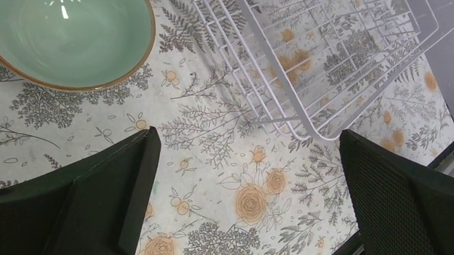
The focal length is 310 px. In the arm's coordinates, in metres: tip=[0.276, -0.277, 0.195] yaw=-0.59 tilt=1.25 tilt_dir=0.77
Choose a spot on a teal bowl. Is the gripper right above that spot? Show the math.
Teal bowl: at (65, 21)
Going straight down, the gripper lands at: (147, 164)
Error right in the picture ≈ -0.090 m
Error up in the picture ≈ 0.123 m
Picture right, in the arm's axes = (cos(yaw), sin(yaw)) = (cos(-0.59), sin(-0.59)) = (0.831, -0.556)
Picture up, in the arm's axes = (-sin(yaw), cos(yaw)) = (0.556, 0.831)
Move = error right × picture right + error up × picture up = -0.090 × (0.831, -0.556) + 0.123 × (0.556, 0.831) = (-0.006, 0.152) m
New position = tip + move = (0.276, -0.277) + (-0.006, 0.152) = (0.270, -0.125) m
Length of the move = √((-0.006)² + 0.152²) = 0.152 m
Lined up (within 0.02 m)? 0.152 ≥ 0.02, so no
